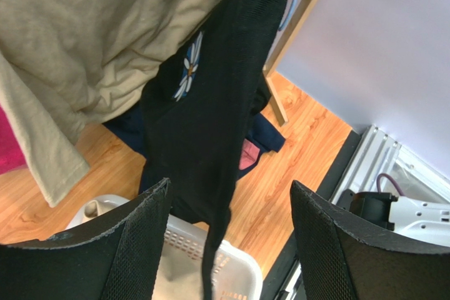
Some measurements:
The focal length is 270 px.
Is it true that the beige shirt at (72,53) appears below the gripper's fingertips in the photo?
no
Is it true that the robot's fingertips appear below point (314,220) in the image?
no
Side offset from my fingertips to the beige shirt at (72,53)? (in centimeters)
17.2 cm to the left
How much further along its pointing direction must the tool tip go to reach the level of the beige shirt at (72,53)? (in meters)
0.181 m
